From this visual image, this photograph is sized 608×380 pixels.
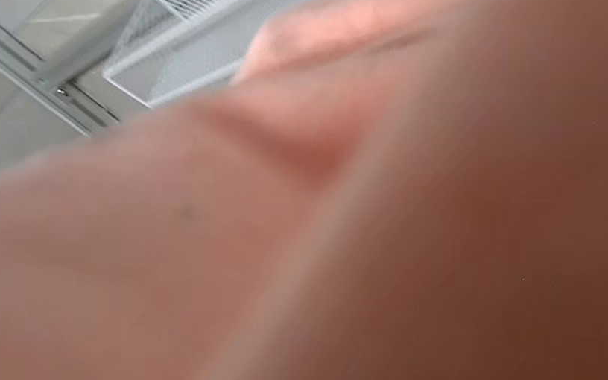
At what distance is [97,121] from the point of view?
2.538 ft

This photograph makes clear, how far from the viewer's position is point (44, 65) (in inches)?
26.72

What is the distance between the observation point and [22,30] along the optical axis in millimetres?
668

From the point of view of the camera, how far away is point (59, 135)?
747 mm
